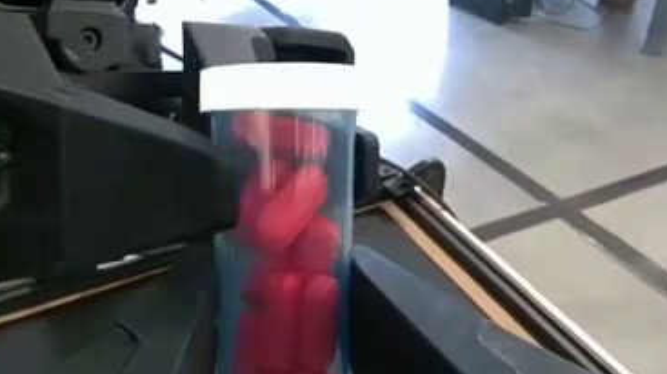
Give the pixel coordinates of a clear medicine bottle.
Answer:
(278, 273)

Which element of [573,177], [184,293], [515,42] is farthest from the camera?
[515,42]

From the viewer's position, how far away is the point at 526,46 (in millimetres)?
3170

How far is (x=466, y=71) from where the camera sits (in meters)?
2.940

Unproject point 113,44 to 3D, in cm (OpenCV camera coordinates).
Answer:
(-6.1, -4.0, 15.7)

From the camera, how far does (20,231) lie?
3.91 inches

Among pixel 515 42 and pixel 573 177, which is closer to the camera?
pixel 573 177

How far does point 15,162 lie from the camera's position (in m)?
0.101

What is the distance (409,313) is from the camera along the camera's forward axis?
79mm

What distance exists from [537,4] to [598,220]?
2.092 m

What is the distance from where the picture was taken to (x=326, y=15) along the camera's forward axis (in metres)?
3.636

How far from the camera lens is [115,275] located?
1.809ft

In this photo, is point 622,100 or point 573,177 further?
point 622,100

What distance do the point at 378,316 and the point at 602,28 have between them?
364.3 centimetres

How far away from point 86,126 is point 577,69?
3108mm

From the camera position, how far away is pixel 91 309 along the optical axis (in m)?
0.526

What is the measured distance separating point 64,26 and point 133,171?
83 millimetres

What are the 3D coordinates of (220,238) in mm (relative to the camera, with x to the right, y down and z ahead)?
(-18, 8, 94)
